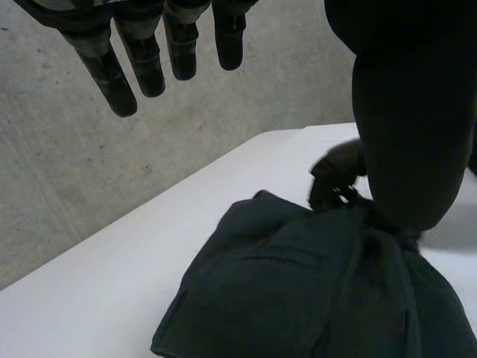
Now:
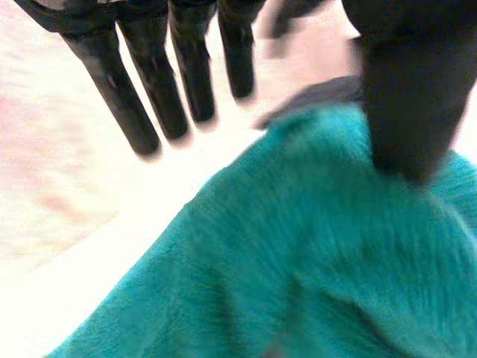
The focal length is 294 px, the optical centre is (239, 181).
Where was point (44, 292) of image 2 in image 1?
[61, 282]
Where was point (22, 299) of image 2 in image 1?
[41, 285]
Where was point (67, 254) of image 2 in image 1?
[82, 244]
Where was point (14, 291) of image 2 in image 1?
[33, 275]
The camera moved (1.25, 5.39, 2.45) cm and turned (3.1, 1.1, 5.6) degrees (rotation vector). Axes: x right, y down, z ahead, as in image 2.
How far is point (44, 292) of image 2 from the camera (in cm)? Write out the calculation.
Same point in image 1: (61, 282)
Lens distortion: small
With the camera's turn undone = (61, 282) rotated by (-3.1, -1.1, -5.6) degrees = (61, 319)
Parallax in y = 319 - 292 = 27 px
Pixels from centre = 319 - 181 = 138 px
Depth = (focal length × move down - pixels from centre × move ahead) / parallax = (294 × 5.39 - 138 × 2.45) / 27 = (1584.66 - 338.1) / 27 = 1246.56 / 27 = 46.2 cm
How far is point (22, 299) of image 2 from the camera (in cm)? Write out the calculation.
Same point in image 1: (41, 285)
Lens distortion: small
With the camera's turn undone = (41, 285) rotated by (-3.1, -1.1, -5.6) degrees = (40, 325)
Parallax in y = 325 - 299 = 26 px
Pixels from centre = 325 - 181 = 144 px
Depth = (focal length × move down - pixels from centre × move ahead) / parallax = (294 × 5.39 - 144 × 2.45) / 26 = (1584.66 - 352.8) / 26 = 1231.86 / 26 = 47.4 cm
